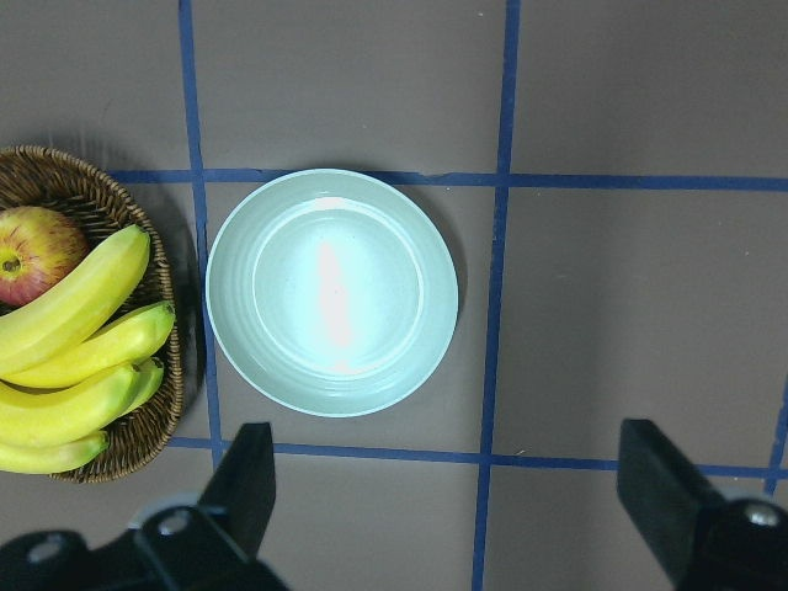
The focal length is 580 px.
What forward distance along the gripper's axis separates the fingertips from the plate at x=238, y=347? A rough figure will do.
29 cm
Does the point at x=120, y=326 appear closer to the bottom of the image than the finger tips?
No
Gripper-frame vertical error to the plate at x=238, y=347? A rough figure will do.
Down by 7 cm
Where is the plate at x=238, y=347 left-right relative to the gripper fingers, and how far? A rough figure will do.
Left by 15 cm
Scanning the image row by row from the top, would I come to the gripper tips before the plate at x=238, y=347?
No
